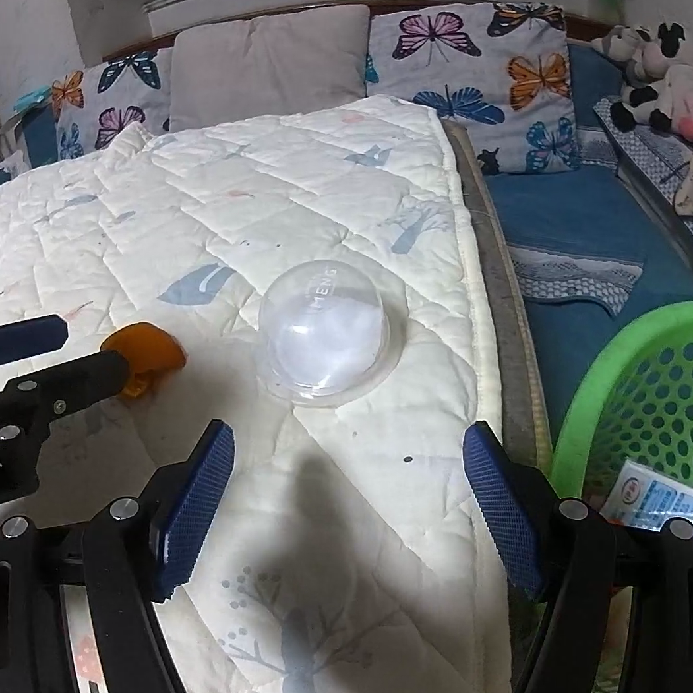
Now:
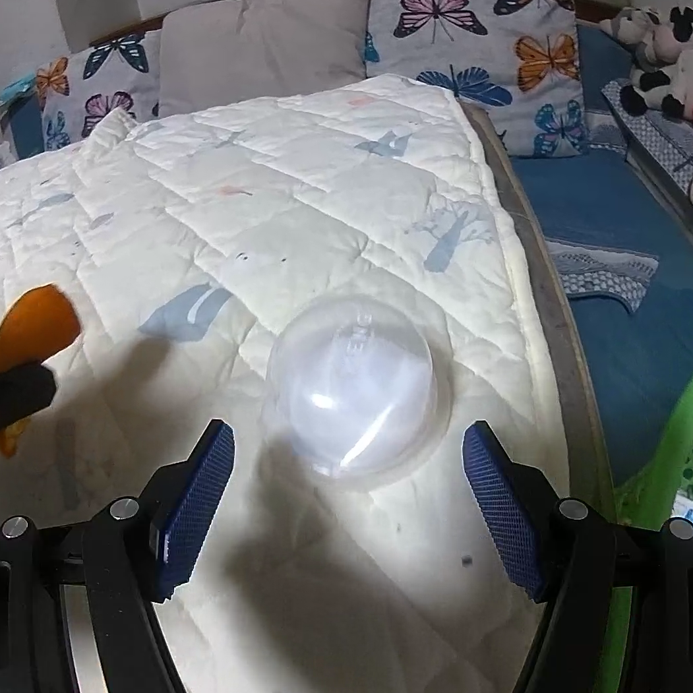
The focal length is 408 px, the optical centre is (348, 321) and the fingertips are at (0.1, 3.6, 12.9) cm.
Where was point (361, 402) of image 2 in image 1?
[329, 339]
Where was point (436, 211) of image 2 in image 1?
[406, 209]
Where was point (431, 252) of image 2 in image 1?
[398, 239]
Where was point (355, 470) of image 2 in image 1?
[323, 391]
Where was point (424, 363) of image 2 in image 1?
[378, 310]
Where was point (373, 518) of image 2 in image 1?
[336, 428]
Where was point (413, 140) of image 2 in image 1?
[394, 152]
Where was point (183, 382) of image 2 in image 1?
[194, 332]
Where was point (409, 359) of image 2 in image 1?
[368, 308]
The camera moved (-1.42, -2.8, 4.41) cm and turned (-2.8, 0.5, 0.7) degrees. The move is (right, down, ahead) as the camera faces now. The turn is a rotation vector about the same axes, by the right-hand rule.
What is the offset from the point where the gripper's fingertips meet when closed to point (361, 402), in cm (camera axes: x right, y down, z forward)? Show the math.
Same point in image 1: (329, 339)
Lens distortion: small
With the camera's turn undone = (329, 339) rotated by (2.8, -0.5, -0.7) degrees = (326, 319)
Disparity in y = 319 - 402 = -83 px
Pixels from centre = 319 - 321 = -2 px
Depth = (focal length * move down - pixels from centre * move ahead) / disparity = (408 * (-2.8) - (-2) * 4.41) / (-83) = (-1142.4 - (-8.82)) / (-83) = -1133.58 / (-83) = 13.7 cm
Right of the camera = (x - centre x) * depth / focal length = (361 - 348) * 13.7 / 408 = 0.4 cm
Down from the camera = (y - centre y) * depth / focal length = (402 - 321) * 13.7 / 408 = 2.7 cm
From the fingertips = (right, down, depth) - fingertips = (0.4, 2.7, 13.7) - (0.1, 3.6, 12.9) = (0.3, -0.9, 0.8) cm
Between the fingers? maybe
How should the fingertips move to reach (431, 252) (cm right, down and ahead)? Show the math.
Same point in image 1: (398, 239)
Lens distortion: small
With the camera's turn undone = (398, 239) rotated by (2.8, -0.5, -0.7) degrees = (394, 218)
Disparity in x = 394 - 431 = -37 px
Pixels from centre = 394 - 348 = 46 px
Depth = (focal length * move right - pixels from centre * move ahead) / disparity = (408 * (-1.42) - 46 * 4.41) / (-37) = (-579.36 - 202.86) / (-37) = -782.22 / (-37) = 21.1 cm
Right of the camera ≈ 4.4 cm
Down from the camera ≈ -3.7 cm
From the fingertips = (right, down, depth) - fingertips = (4.4, -3.7, 21.1) - (0.1, 3.6, 12.9) = (4.3, -7.3, 8.2) cm
Between the fingers? no
